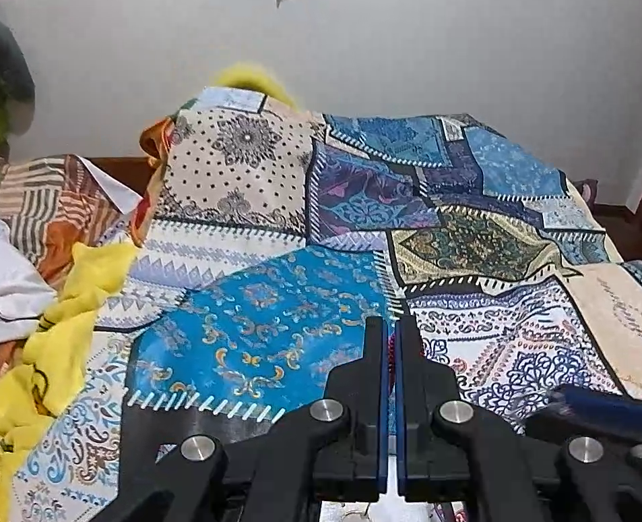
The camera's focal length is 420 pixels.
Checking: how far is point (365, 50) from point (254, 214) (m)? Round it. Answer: ~1.04 m.
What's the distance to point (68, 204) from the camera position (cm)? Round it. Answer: ~80 cm.
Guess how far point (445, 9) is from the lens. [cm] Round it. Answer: ~124 cm.
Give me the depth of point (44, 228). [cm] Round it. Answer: ~73 cm.
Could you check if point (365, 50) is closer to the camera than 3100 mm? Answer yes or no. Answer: Yes.
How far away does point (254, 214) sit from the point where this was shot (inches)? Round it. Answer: ~22 in.
